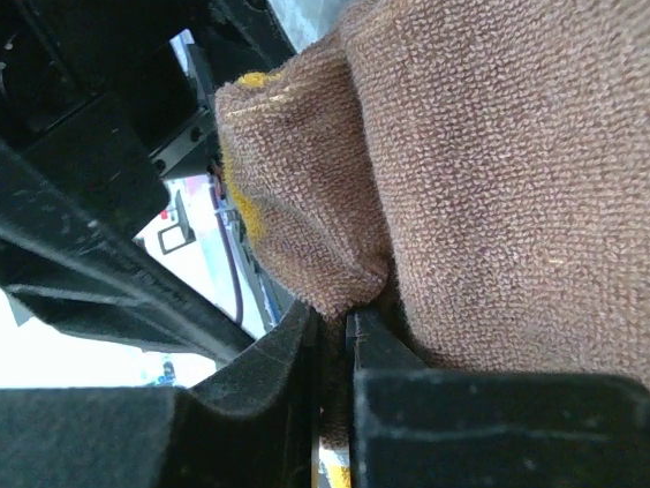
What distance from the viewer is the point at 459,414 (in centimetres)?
3.2

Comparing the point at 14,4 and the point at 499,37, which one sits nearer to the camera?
the point at 499,37

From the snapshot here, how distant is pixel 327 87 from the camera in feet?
0.371

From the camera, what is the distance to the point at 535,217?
0.087 m

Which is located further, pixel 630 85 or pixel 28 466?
pixel 630 85

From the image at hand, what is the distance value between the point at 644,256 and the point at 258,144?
0.083 m

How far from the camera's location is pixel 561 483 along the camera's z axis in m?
0.029

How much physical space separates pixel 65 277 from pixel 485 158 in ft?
0.390

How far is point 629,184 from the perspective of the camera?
2.87 inches

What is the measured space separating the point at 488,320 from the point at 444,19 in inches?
2.27

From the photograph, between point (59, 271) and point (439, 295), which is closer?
point (439, 295)

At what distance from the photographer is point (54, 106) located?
15.2 centimetres

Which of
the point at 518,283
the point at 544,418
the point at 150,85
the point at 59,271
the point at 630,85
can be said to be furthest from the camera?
the point at 150,85

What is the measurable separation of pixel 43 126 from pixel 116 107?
0.022 m

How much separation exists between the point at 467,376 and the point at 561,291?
0.200ft

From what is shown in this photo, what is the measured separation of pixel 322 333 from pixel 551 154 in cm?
5.5

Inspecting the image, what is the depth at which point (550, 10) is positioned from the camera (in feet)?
0.253

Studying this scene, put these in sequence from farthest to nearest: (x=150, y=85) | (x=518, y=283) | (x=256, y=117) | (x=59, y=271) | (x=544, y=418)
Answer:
(x=150, y=85) > (x=59, y=271) > (x=256, y=117) > (x=518, y=283) > (x=544, y=418)

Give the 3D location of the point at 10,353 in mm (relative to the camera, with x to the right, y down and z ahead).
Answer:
(-1707, 595, 2848)

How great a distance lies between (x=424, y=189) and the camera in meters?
0.099

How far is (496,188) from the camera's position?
91mm

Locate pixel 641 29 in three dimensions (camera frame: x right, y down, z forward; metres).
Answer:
(0.045, -0.030, 0.067)

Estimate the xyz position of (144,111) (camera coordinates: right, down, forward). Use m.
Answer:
(-0.065, -0.048, 0.185)
